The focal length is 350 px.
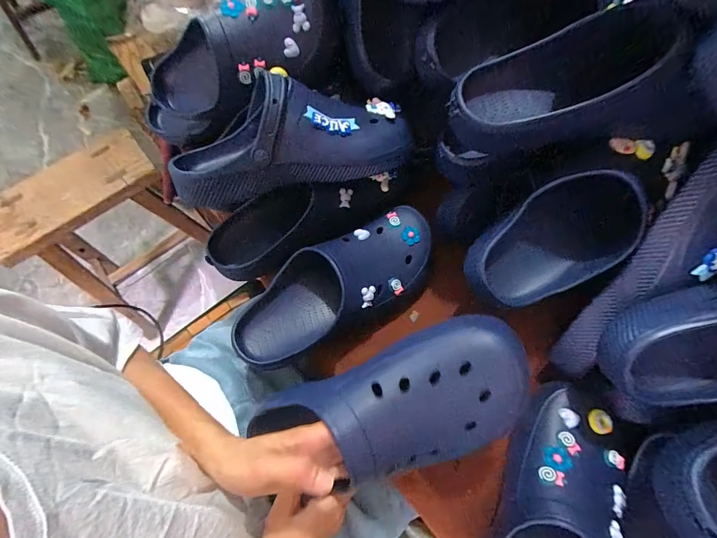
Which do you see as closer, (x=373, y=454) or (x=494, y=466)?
(x=373, y=454)

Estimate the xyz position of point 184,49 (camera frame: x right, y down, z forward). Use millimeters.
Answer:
(-238, -299, 476)

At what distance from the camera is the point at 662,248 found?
32.0 cm

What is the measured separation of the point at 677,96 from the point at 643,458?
36.3cm

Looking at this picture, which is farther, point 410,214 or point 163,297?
point 163,297

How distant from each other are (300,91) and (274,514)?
44.9 centimetres

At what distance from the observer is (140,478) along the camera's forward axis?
26.3cm

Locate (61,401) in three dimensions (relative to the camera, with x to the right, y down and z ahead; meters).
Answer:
(-0.202, 0.090, 0.238)

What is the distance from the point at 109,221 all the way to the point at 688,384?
1.70m

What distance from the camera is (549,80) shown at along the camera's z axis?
1.130ft

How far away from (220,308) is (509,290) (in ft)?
1.79

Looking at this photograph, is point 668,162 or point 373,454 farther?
point 668,162

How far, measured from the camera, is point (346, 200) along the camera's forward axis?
18.38 inches

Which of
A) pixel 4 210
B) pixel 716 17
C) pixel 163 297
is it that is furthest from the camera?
pixel 163 297

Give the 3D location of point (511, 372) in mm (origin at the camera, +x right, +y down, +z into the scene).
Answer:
(123, 84, 281)

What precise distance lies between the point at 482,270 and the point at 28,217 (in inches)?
36.48

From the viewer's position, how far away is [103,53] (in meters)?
1.50

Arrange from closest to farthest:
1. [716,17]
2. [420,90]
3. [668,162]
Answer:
1. [716,17]
2. [668,162]
3. [420,90]

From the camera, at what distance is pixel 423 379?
0.29m

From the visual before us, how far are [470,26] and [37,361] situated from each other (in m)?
0.50

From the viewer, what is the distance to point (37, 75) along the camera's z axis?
6.674 feet

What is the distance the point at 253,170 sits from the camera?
1.278 feet

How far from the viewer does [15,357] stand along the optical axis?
0.748ft
